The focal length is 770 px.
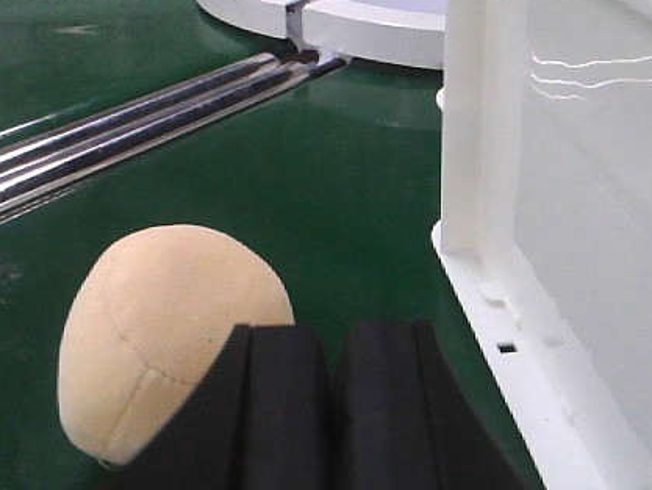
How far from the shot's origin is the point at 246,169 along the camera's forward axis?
479 mm

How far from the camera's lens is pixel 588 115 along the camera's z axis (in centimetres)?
23.6

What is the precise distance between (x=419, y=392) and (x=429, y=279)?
0.285m

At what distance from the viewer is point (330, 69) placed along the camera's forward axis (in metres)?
0.614

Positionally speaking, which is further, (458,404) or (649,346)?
(649,346)

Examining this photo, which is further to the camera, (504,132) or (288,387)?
(504,132)

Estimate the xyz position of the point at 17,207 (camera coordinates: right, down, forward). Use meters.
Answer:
(-0.179, -0.022, 0.454)

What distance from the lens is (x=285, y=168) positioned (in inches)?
18.78

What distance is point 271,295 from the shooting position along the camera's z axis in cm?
27.5

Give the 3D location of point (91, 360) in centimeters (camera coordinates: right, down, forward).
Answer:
(-7.2, 3.5, 24.3)

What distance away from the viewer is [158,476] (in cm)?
7.8

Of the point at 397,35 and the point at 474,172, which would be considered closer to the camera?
the point at 474,172

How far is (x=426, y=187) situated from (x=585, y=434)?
19.7 cm

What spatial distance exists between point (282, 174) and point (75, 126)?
0.578 feet

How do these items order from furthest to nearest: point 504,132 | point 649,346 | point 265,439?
point 504,132 → point 649,346 → point 265,439

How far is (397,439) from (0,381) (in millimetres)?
282

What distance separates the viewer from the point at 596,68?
8.82 inches

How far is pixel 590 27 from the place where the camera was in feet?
0.730

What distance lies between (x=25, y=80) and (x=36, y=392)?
1.285 ft

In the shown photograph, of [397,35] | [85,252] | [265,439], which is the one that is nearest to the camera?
[265,439]

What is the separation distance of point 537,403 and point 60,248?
0.252m

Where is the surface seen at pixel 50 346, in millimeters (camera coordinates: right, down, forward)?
(-119, 43, 341)

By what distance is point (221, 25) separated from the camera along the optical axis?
0.730 meters
